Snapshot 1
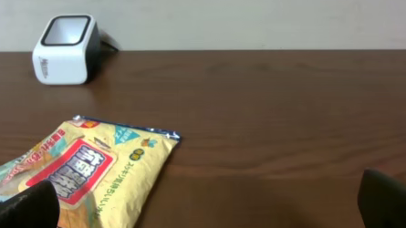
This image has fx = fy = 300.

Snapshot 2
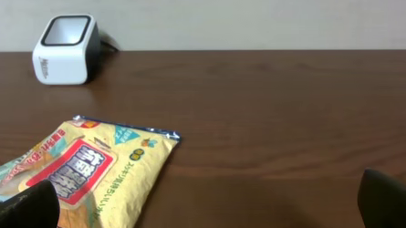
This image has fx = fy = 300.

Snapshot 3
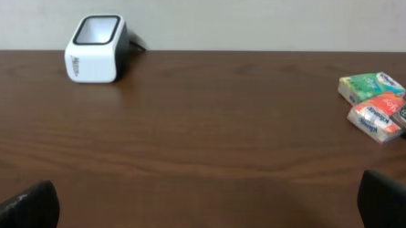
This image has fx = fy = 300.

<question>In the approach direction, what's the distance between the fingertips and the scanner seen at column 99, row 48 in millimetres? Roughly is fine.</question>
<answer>393</answer>
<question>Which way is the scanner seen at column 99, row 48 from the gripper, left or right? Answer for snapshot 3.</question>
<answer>left</answer>
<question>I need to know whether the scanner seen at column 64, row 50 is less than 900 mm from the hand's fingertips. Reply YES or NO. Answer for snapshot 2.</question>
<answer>YES</answer>
